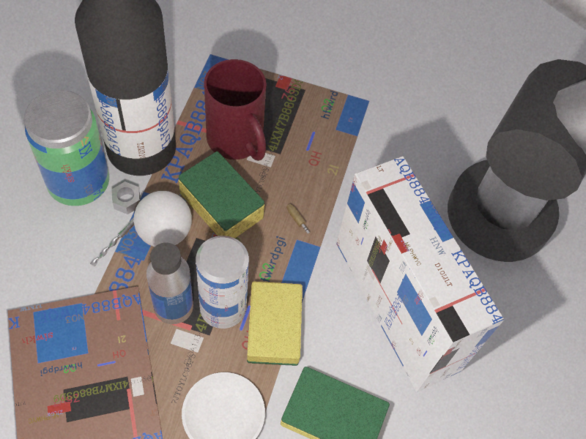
How far would I have to move to get from the jar at column 67, row 147 to the mug at column 235, row 121 in a straight line? Roughly is fine.
Somewhere around 20cm.
At what distance from the camera does the jar at column 67, row 147 appear? Roughly is fine.
Roughly 84cm.
Between the surface at column 417, row 43 and the mug at column 235, row 121, which is further from where the shot was taken?
The surface at column 417, row 43.
Tell me: the surface at column 195, row 75 or the surface at column 118, row 425, which is nearer the camera?
That's the surface at column 118, row 425.
